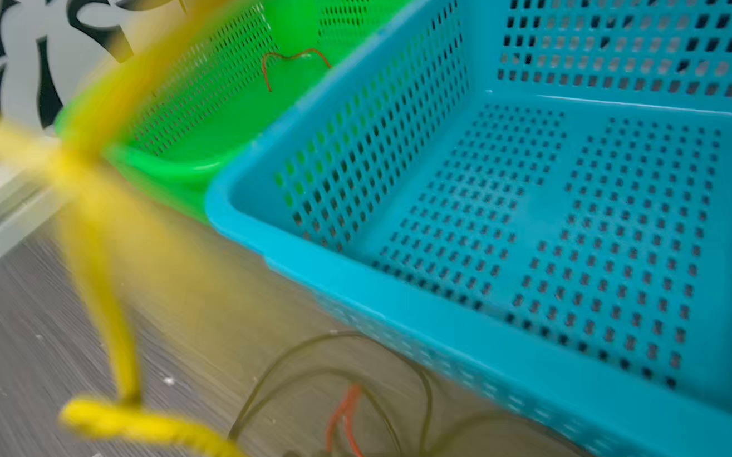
**Is the spot at pixel column 273, row 400 less than 0.4 m out from the lens? Answer yes or no.**
Yes.

**closest to cam between the spot at pixel column 220, row 25 and the spot at pixel column 322, row 266?**
spot at pixel column 322, row 266

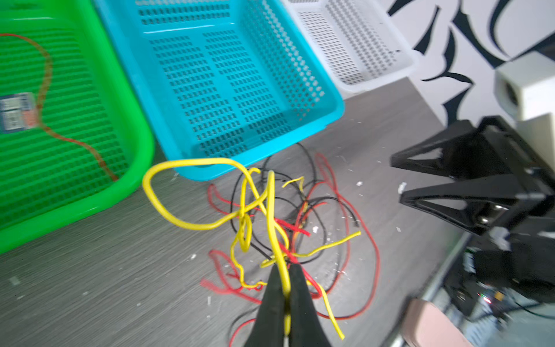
**Is the spot at pixel column 60, row 106 less than 0.6 m out from the lens? Answer yes or no.**
Yes.

**closest to cam between the spot at pixel column 409, row 98 and the spot at pixel column 362, row 86?**
spot at pixel column 362, row 86

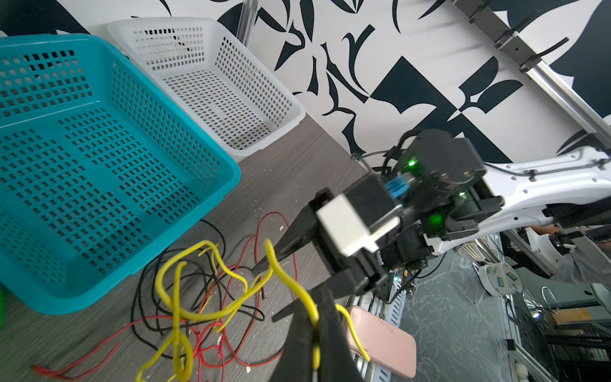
**Is the spot at pixel column 183, row 102 less than 0.68 m out from the lens? Answer yes or no.**
Yes.

**closest to cam between the spot at pixel column 254, row 25 and the spot at pixel column 423, row 314?**
spot at pixel column 423, row 314

